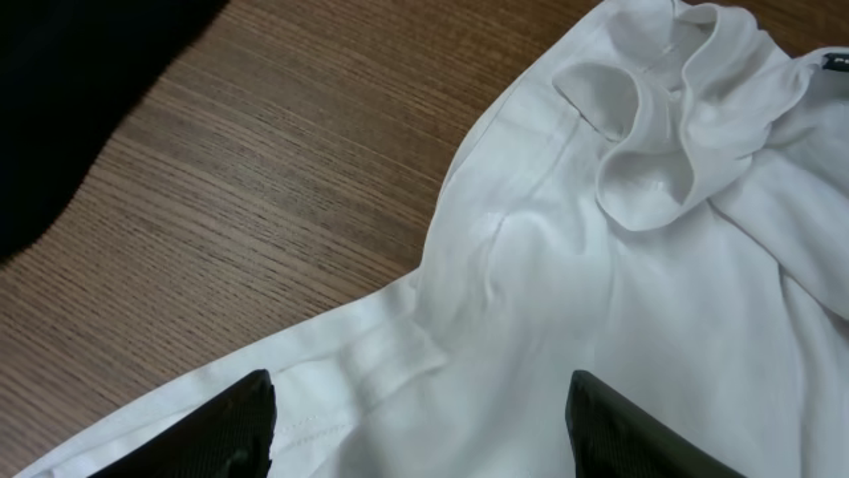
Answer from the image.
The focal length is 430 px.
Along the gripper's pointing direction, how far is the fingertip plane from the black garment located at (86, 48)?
10.6 centimetres
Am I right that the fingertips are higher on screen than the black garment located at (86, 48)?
No
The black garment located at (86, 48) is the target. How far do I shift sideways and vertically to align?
Left by 12.7 centimetres; up by 6.6 centimetres
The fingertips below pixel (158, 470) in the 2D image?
No
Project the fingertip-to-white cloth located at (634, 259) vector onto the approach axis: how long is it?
6.4 centimetres
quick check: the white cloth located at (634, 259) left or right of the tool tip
Right
